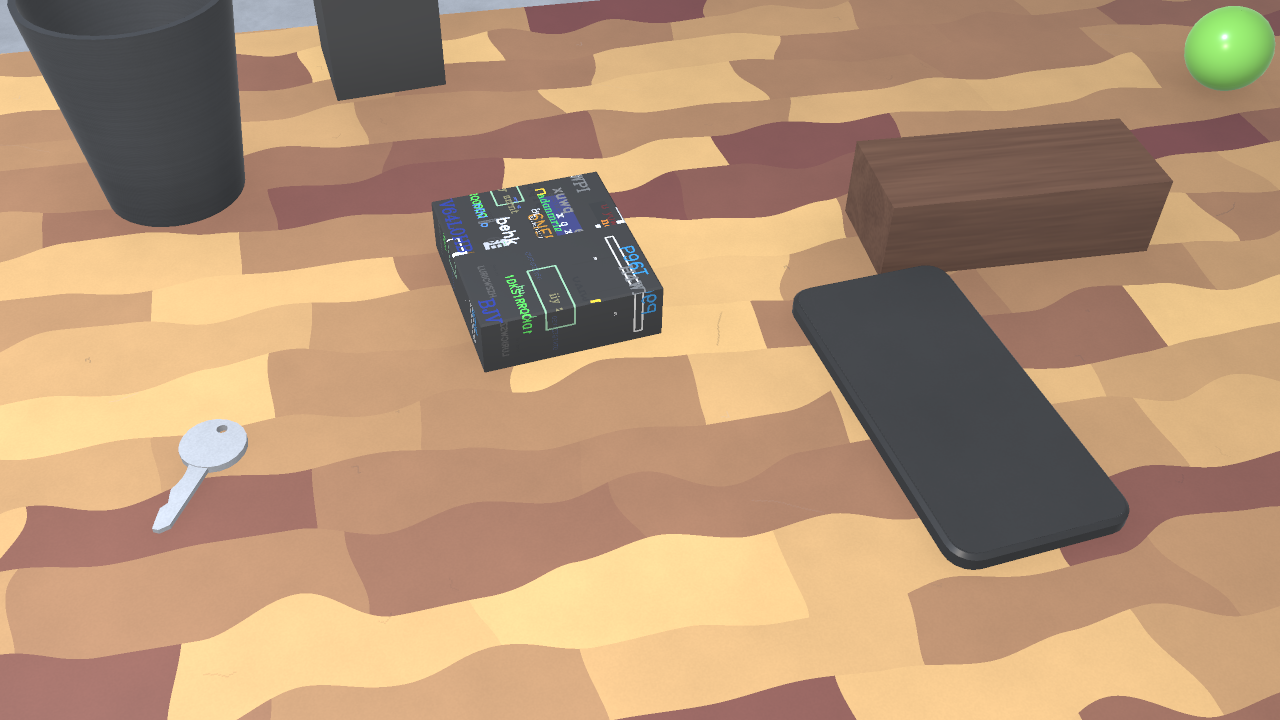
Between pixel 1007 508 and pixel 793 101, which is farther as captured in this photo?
pixel 793 101

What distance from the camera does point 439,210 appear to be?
521 millimetres

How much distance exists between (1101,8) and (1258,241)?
0.220 meters

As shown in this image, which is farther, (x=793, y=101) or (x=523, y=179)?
(x=793, y=101)

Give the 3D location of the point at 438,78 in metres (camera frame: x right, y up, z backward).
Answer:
(-0.104, 0.145, -0.638)

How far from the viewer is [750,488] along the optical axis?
1.463 ft

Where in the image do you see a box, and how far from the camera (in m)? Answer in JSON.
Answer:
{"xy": [546, 270], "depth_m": 0.494}

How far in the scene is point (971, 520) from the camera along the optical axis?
0.427 m

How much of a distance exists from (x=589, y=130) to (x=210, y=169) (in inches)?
7.12

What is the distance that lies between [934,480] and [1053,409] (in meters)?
0.063

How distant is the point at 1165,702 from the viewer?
38.6cm

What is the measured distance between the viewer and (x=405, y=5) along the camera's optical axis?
60.6 centimetres

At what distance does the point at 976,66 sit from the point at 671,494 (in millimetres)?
349

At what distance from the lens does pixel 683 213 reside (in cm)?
56.6

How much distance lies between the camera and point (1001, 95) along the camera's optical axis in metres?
0.647

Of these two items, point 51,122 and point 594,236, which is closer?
point 594,236

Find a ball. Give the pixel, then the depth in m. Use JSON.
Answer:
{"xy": [1229, 48], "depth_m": 0.626}

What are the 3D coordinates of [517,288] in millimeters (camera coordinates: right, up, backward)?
(-48, 28, -485)

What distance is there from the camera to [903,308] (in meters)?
0.508
